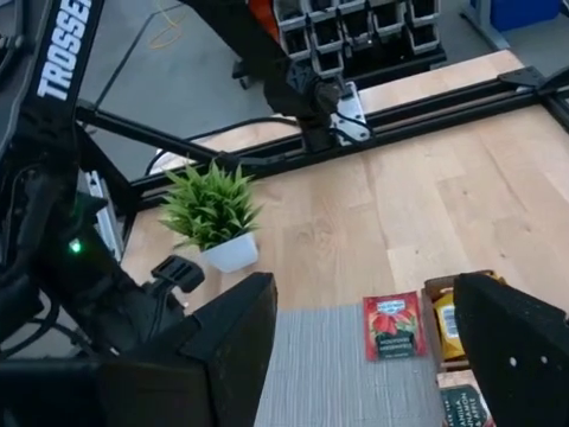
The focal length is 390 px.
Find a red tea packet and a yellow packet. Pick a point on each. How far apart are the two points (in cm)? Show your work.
Red tea packet: at (395, 338), depth ≈ 42.6 cm
Yellow packet: at (442, 306), depth ≈ 39.0 cm
Offset in the image plane ≈ 6.1 cm
Depth offset = 42.6 − 39.0 = 3.6 cm
Total distance = √(offset in the image plane² + depth offset²) = √(6.1² + 3.6²) = 7.1 cm
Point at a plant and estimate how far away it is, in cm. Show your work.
Pixel: (211, 212)
Edge pixels: (162, 219), (250, 188)
Size in pixels = √((250 − 162)² + (219 − 188)²) = 93 px
True size ≈ 11.9 cm
Depth = focal length × true size / size in pixels = 390 × 11.9 / 93 = 49.9 cm
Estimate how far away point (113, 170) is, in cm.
64.8
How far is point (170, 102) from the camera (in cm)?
283.6
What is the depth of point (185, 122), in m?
2.57
